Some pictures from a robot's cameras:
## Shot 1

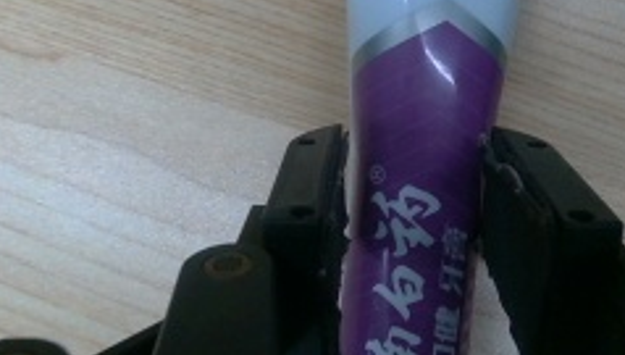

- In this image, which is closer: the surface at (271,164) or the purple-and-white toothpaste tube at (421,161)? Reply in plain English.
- The purple-and-white toothpaste tube at (421,161) is closer to the camera.
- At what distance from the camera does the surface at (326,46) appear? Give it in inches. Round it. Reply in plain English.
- Maybe 5 inches.
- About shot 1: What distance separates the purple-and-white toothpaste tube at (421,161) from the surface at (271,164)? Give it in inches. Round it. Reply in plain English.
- Around 2 inches.
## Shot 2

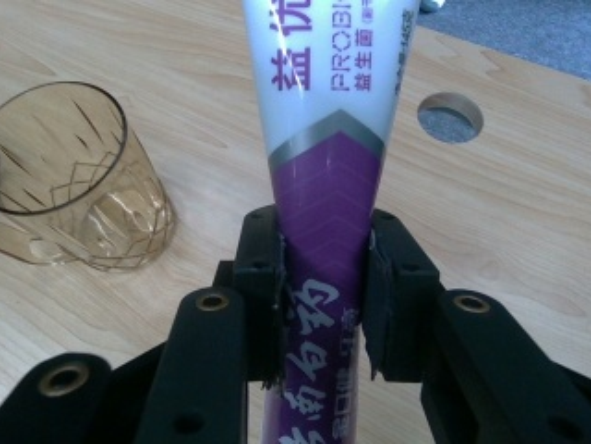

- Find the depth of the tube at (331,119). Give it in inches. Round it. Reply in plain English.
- Close to 3 inches.
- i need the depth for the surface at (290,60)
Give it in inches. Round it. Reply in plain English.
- The depth is 3 inches.
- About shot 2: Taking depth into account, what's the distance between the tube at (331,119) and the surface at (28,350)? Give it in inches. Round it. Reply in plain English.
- Somewhere around 10 inches.
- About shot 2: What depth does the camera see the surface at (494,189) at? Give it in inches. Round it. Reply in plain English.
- Roughly 11 inches.
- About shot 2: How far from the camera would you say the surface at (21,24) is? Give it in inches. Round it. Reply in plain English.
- 14 inches or so.
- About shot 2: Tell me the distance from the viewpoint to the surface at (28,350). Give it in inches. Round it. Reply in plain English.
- Roughly 9 inches from the viewpoint.
